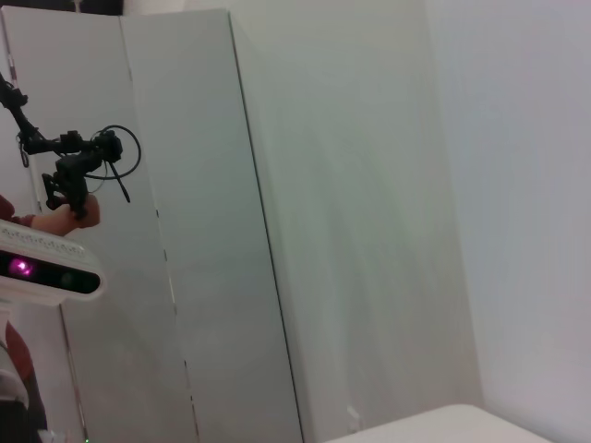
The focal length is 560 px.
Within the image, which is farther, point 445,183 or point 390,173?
point 390,173

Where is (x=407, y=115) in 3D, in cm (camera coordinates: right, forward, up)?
(20.8, 109.6, 21.0)

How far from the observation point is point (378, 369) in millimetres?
1389

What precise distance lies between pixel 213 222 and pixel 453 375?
1113 millimetres

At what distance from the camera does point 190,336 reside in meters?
1.966

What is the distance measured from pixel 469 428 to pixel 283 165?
1.177m

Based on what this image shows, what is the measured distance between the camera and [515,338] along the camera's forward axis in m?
0.676

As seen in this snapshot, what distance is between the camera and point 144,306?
6.328 ft

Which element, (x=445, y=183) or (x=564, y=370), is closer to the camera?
(x=564, y=370)

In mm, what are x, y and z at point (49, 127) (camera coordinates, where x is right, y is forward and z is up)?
(-811, 1817, 308)

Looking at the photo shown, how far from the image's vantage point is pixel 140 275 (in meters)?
1.922

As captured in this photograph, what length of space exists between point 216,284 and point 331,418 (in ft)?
1.970

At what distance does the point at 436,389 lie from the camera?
45.52 inches

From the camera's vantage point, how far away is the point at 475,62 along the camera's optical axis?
2.155ft

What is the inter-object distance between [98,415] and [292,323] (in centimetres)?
72.0

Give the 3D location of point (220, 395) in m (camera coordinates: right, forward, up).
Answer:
(-0.288, 1.992, -0.611)

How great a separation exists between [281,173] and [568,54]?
1297 mm

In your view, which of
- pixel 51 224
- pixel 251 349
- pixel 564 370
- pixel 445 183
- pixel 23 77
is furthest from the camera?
pixel 251 349

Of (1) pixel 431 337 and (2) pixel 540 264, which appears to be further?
(1) pixel 431 337

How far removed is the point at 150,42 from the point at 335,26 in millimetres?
872

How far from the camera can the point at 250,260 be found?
200.8cm

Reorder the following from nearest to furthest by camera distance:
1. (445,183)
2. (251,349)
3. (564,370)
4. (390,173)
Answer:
1. (564,370)
2. (445,183)
3. (390,173)
4. (251,349)

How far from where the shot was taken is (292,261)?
1.833 m
